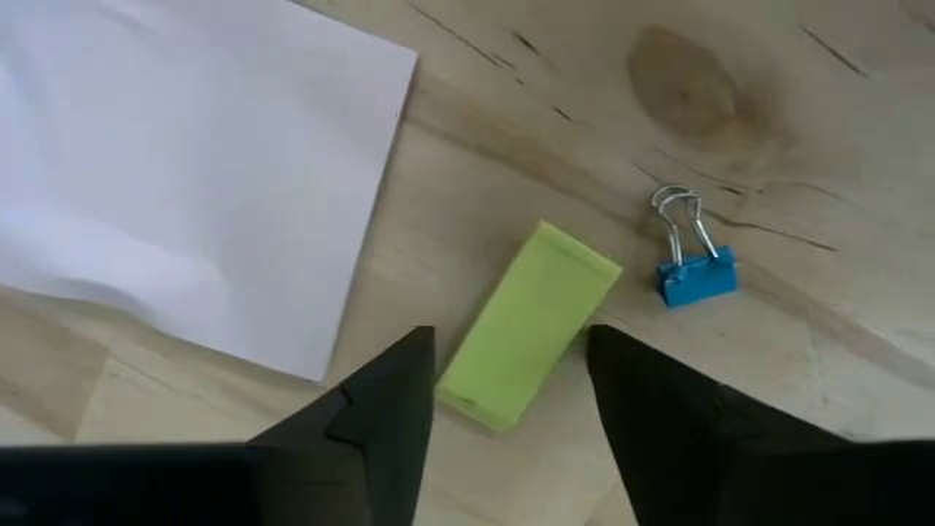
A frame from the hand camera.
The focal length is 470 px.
Question: Shift needed to aim at the blue binder clip at (699, 276), excluding any forward motion?
1: left 36 millimetres / up 19 millimetres
2: right 36 millimetres / up 19 millimetres
Answer: 2

Question: Is the small yellow-green eraser at (560, 276) at a distance of less than 30 millimetres from the tips of the gripper fingers?
1: No
2: Yes
Answer: 2

